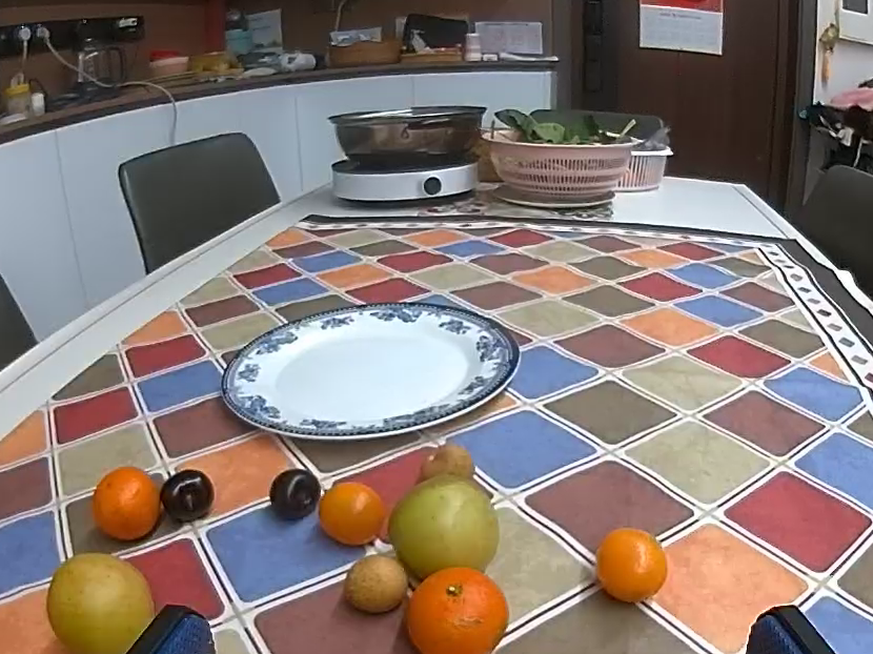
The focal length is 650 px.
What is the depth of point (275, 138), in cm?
189.4
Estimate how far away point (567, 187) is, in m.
0.91
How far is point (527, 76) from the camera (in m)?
1.91
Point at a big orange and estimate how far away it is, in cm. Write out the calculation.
Pixel: (457, 611)
Endpoints: (406, 616), (507, 616)
Size in pixels = 507 - 406 = 101 px
Actual size ≈ 3.9 cm
Depth = focal length · actual size / size in pixels = 650 · 3.9 / 101 = 25.1 cm
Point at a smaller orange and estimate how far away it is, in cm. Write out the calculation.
Pixel: (631, 568)
Endpoints: (596, 565), (666, 565)
Size in pixels = 666 - 596 = 70 px
Actual size ≈ 3.0 cm
Depth = focal length · actual size / size in pixels = 650 · 3.0 / 70 = 27.9 cm
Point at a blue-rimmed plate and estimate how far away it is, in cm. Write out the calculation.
Pixel: (363, 369)
Endpoints: (222, 391), (517, 349)
Size in pixels = √((517 - 222)² + (391 - 349)²) = 298 px
Actual size ≈ 21.6 cm
Depth = focal length · actual size / size in pixels = 650 · 21.6 / 298 = 47.1 cm
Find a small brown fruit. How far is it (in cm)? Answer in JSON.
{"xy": [374, 583], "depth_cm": 26.6}
